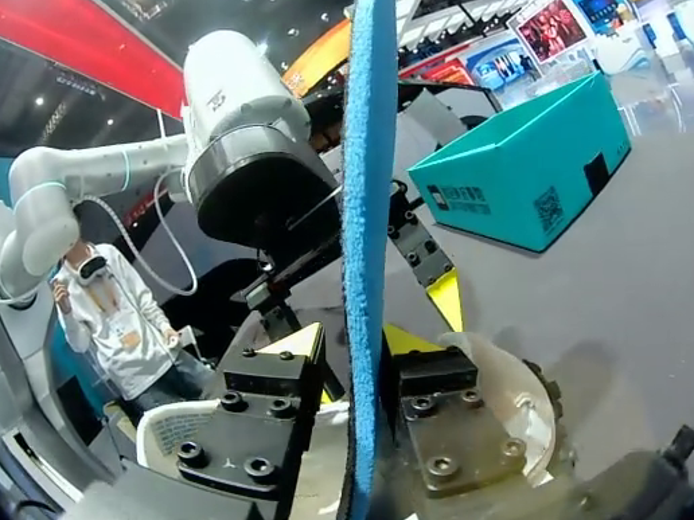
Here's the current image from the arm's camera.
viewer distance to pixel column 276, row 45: 4.725 metres
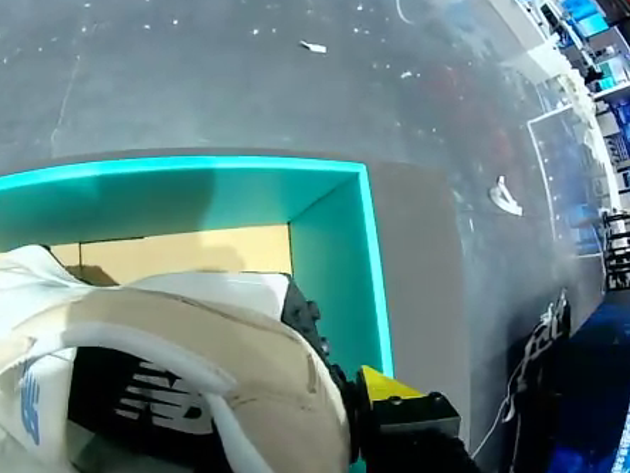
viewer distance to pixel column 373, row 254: 0.184 metres
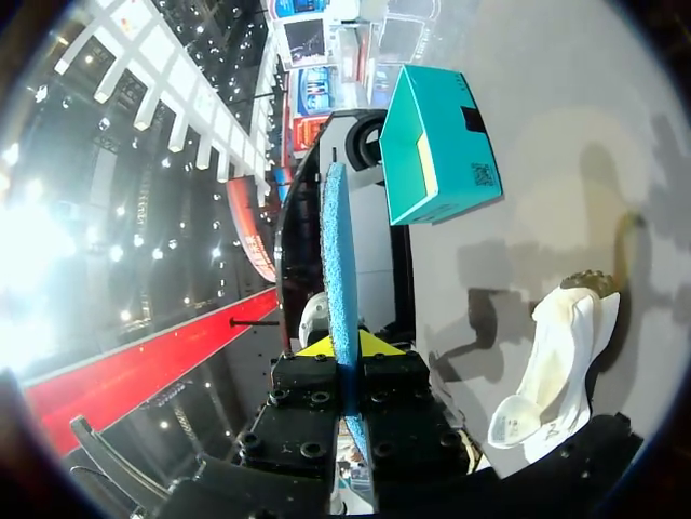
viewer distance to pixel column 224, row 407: 4.892 metres
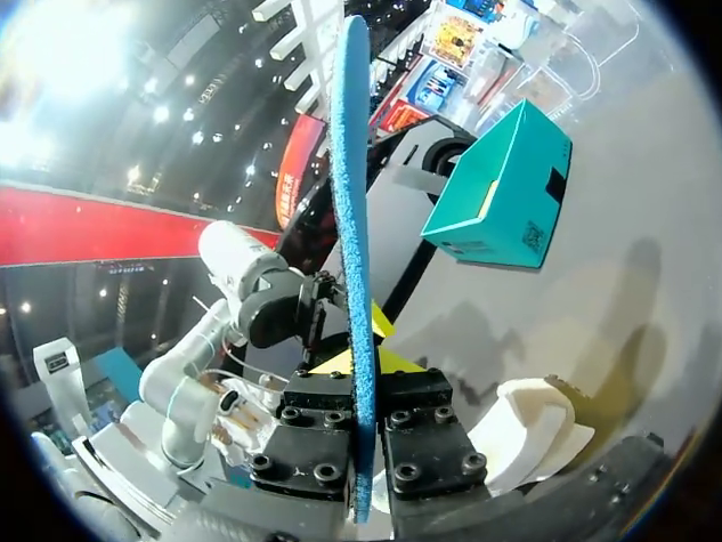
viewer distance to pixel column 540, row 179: 0.304 metres
